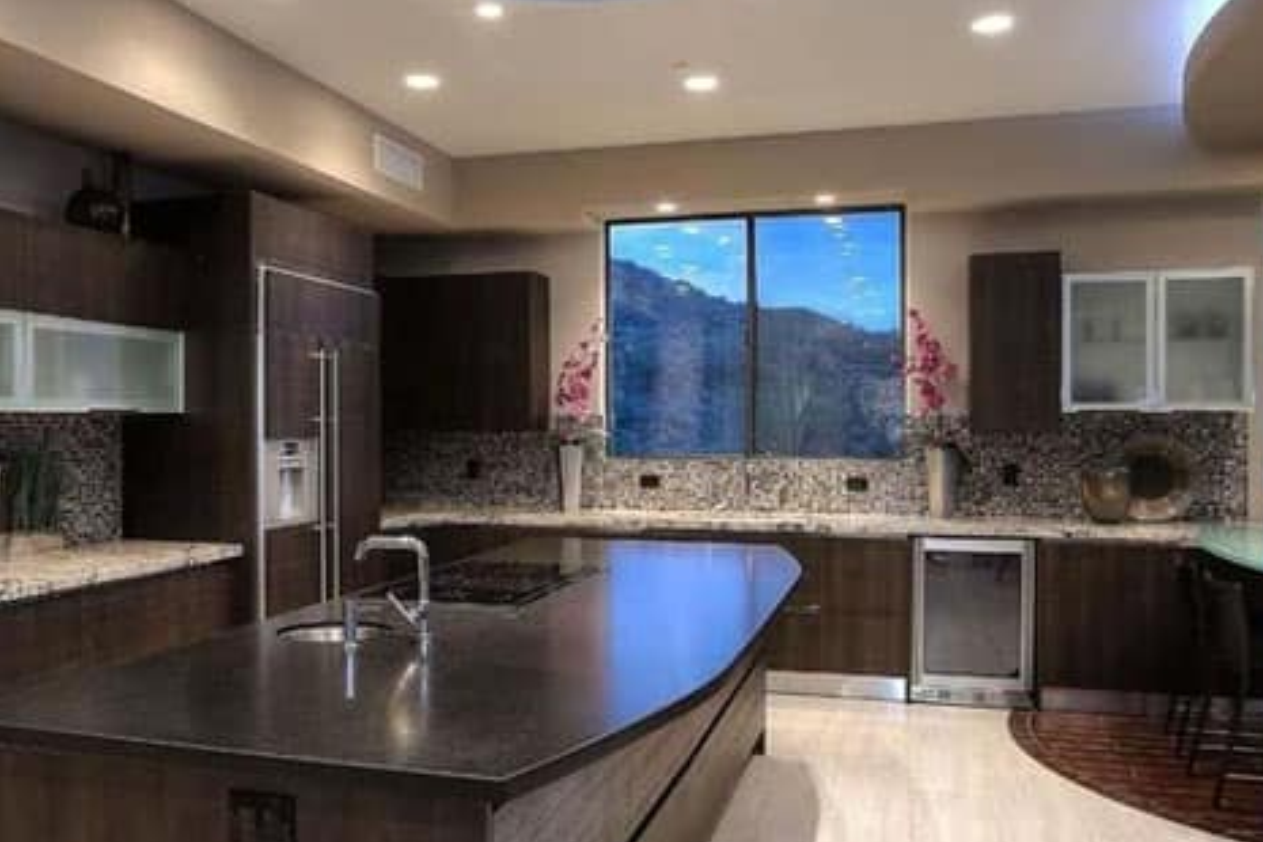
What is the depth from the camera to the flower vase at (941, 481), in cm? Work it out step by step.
Edges: (944, 443), (944, 519)
True size across the line of sight ≈ 41.1 cm
Size in pixels = 519 - 443 = 76 px
Focal length ≈ 1120 px
Distance from the camera = focal length · true size / size in pixels = 1120 · 41.1 / 76 = 605.7 cm
